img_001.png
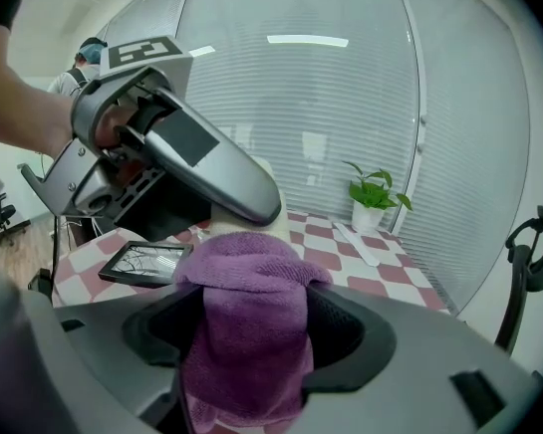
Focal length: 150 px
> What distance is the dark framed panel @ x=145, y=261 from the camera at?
It's about 21.6 cm away.
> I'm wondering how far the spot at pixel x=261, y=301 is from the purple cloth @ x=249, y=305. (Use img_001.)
roughly 0.6 cm
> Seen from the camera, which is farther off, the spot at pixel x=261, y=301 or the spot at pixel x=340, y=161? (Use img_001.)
The spot at pixel x=340, y=161 is further.
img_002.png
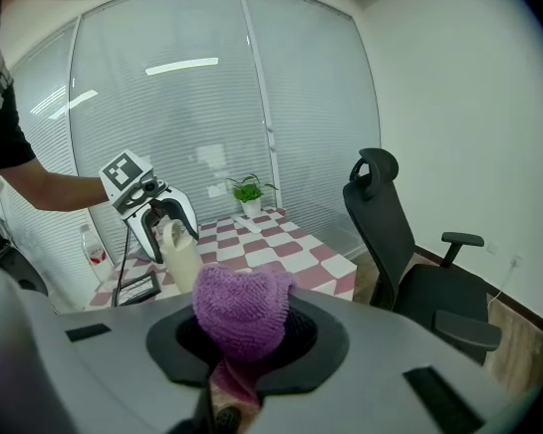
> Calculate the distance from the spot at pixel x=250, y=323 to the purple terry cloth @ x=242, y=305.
Around 1.1 cm, point to point.
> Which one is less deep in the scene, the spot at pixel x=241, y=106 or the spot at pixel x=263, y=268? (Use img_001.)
Going with the spot at pixel x=263, y=268.
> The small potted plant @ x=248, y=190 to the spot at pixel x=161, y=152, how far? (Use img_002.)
They're about 48.6 cm apart.
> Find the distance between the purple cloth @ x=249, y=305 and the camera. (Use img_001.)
About 6.4 cm.
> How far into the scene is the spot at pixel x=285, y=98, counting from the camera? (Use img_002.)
It's roughly 73.8 cm from the lens.
